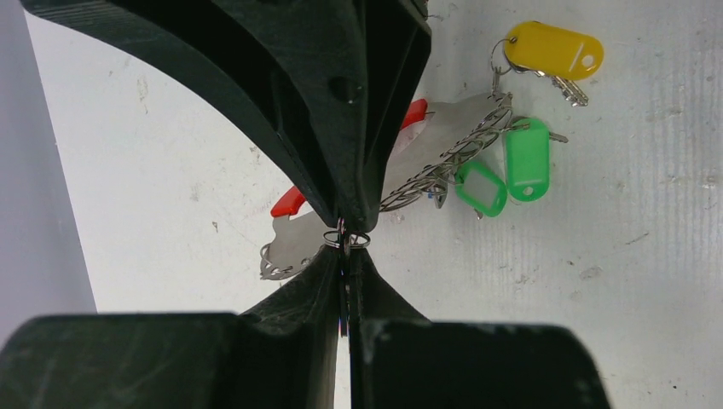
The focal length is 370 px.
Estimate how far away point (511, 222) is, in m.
0.225
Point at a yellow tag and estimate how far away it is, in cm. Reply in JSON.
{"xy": [546, 48], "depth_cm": 18.9}
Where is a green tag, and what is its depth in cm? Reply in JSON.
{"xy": [525, 141], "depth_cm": 19.9}
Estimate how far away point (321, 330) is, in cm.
7.8
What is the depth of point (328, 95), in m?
0.091
